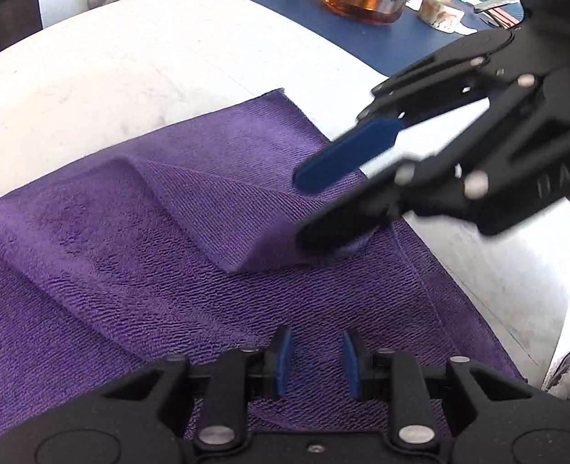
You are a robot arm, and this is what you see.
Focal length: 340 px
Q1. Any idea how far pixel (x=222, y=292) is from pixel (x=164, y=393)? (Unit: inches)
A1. 3.2

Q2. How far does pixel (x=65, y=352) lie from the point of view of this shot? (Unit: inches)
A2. 4.8

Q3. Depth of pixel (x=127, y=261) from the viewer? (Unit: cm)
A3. 15.2

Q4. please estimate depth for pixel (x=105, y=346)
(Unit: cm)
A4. 13.0

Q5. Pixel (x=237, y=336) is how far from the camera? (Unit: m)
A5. 0.140

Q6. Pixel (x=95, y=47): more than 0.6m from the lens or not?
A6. Nope

